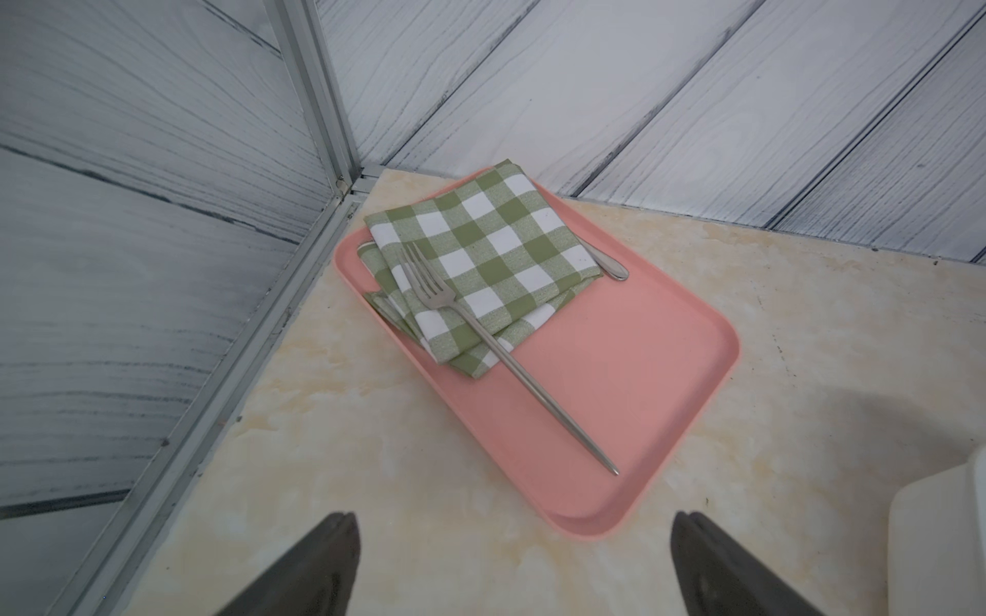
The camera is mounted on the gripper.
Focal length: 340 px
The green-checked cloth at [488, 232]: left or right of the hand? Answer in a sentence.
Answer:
Relative to the end effector, the green-checked cloth at [488, 232] falls on the left.
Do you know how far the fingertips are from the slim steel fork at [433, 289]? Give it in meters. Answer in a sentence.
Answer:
Measured at the fingertips, my distance to the slim steel fork at [433, 289] is 0.208 m.
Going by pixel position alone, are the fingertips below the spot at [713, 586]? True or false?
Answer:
False.
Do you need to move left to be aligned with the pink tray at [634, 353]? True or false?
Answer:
False
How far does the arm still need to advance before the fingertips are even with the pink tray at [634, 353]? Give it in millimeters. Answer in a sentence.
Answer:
Looking down the gripper's axis, the fingertips are behind the pink tray at [634, 353] by 171 mm.
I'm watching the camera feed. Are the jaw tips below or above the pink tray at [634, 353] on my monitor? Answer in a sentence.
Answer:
The jaw tips appear below the pink tray at [634, 353] in the 2D image.
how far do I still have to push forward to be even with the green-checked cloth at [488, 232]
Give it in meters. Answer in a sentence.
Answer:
Moving straight along its axis, the tool tip reaches the level of the green-checked cloth at [488, 232] after 0.257 m.
